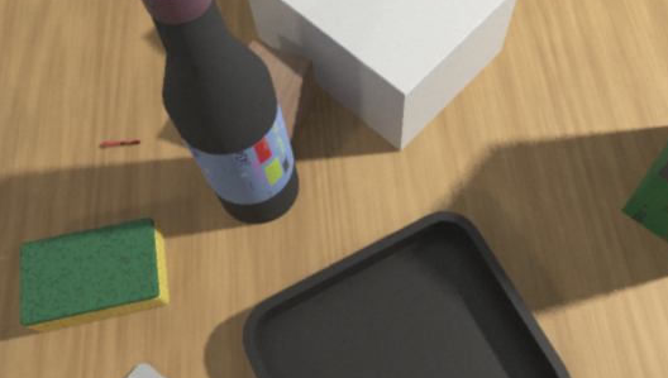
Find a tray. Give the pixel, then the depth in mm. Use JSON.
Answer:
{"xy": [408, 358], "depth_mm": 426}

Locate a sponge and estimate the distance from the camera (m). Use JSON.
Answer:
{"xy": [92, 274], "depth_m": 0.438}

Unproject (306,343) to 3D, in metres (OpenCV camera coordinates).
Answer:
(-0.017, 0.103, 0.434)

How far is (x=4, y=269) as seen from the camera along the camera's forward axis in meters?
0.472

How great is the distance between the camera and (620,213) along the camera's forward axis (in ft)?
1.502

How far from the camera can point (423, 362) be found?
16.69 inches

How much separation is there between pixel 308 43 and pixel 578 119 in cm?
22.0

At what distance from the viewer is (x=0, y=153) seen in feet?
1.670

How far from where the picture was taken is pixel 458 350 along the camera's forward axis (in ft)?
1.394

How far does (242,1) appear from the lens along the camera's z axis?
55.4 cm

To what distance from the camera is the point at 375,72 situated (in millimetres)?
421

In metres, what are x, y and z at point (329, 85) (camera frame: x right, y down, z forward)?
(-0.003, -0.081, 0.498)

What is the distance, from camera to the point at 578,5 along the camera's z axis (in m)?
0.533
